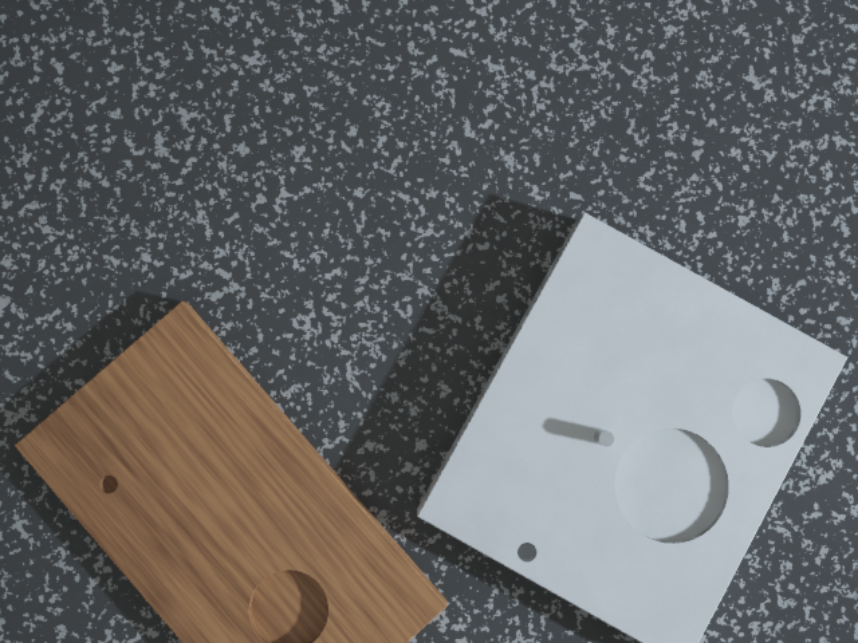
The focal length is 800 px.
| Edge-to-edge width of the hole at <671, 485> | 5.2 centimeters |
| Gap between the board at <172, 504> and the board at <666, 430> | 1.7 centimeters |
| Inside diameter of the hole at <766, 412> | 3.2 centimeters |
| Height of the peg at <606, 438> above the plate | 1.0 centimeters |
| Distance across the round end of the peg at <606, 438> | 0.7 centimeters |
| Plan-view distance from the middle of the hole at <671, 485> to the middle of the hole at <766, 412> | 5.5 centimeters |
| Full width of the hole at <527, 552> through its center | 0.9 centimeters |
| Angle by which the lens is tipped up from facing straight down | 4° |
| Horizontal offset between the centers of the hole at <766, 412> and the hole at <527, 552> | 12.7 centimeters |
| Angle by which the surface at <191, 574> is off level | 0° |
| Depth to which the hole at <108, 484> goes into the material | 0.4 centimeters |
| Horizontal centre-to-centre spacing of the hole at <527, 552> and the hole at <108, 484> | 19.4 centimeters |
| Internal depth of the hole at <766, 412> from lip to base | 0.4 centimeters |
